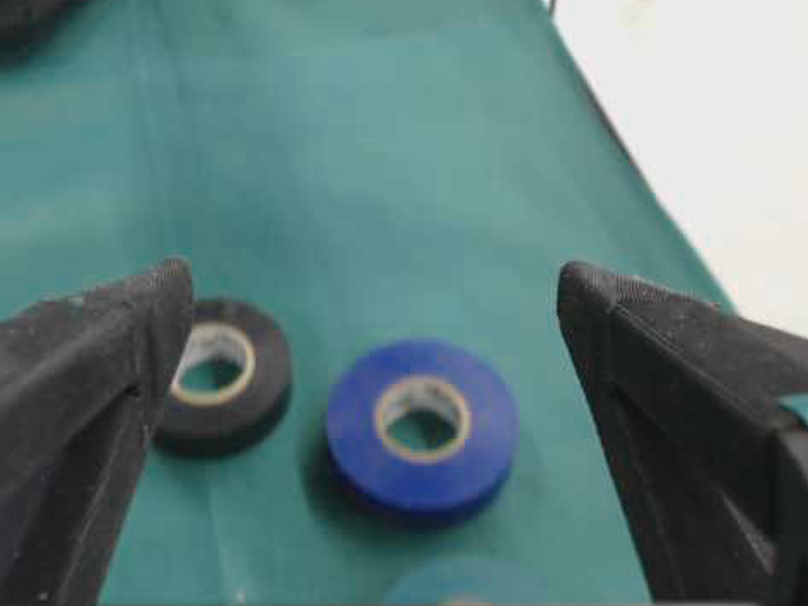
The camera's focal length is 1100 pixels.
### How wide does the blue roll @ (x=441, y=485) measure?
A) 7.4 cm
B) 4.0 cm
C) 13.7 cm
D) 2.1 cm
A)

